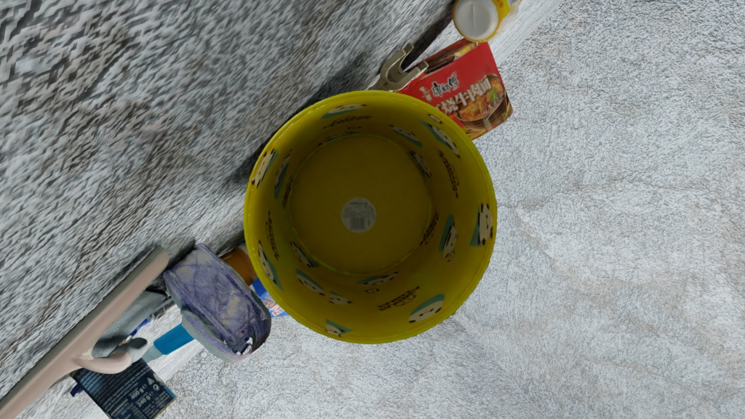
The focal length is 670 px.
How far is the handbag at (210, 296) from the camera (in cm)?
78.5
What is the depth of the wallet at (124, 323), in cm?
72.3
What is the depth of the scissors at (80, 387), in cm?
92.8
